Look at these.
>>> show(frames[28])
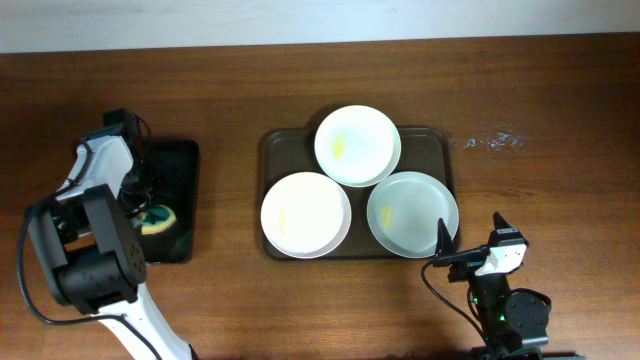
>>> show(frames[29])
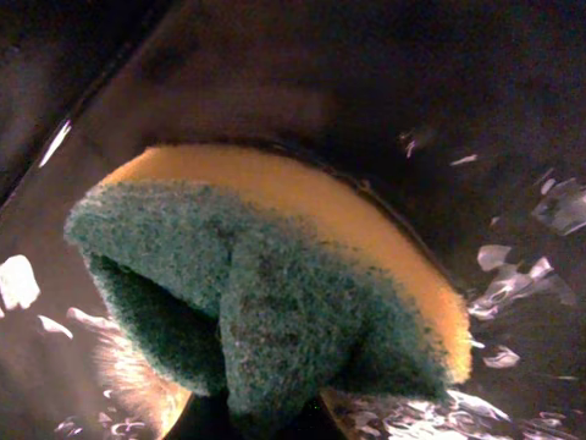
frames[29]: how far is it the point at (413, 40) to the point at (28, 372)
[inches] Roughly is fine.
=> approx. 5 in
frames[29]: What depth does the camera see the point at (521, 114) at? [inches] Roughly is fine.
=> approx. 3 in
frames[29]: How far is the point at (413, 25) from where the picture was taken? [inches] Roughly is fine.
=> approx. 3 in
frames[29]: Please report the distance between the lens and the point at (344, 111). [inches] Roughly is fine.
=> approx. 3 in
